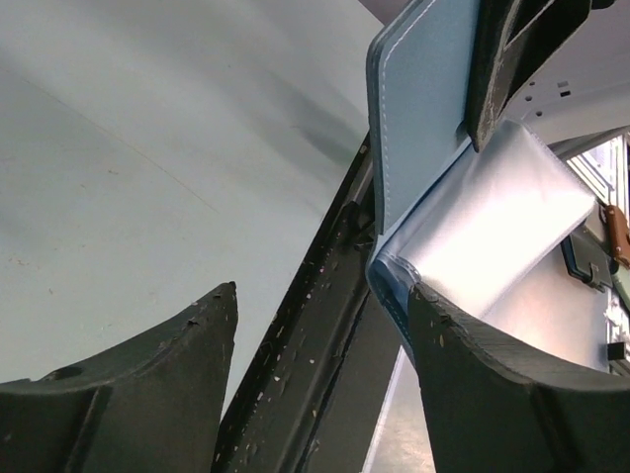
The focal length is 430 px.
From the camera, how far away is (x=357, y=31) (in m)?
0.603

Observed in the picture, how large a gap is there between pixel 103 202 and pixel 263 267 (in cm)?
14.6

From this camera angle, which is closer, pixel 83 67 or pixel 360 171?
pixel 83 67

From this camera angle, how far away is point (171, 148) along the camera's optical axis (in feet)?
1.291

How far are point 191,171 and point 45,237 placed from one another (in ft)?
0.429

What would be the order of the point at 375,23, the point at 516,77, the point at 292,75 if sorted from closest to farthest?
the point at 516,77 → the point at 292,75 → the point at 375,23

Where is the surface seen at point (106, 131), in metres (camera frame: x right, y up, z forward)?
(-0.179, 0.090, 0.367)

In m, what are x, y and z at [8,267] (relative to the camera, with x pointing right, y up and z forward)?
(-0.214, -0.022, 0.299)

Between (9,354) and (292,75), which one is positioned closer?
(9,354)

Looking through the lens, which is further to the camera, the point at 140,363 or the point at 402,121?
the point at 402,121

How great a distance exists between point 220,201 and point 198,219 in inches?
1.14

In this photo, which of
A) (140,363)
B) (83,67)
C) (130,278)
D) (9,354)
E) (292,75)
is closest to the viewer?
(140,363)

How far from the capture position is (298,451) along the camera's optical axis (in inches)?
14.02

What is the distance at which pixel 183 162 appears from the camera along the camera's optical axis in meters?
0.395

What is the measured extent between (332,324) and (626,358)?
52.5 cm

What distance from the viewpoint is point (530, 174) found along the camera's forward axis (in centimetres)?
16.9

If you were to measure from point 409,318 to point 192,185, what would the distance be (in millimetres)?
296

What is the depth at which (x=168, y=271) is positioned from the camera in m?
0.355

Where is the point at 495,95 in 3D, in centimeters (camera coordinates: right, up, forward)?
(6.6, 5.1, 15.3)

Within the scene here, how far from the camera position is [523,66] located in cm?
16.6

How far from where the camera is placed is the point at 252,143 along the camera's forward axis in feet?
1.450

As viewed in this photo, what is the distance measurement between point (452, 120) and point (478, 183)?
0.097 feet

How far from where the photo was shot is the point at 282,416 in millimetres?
360
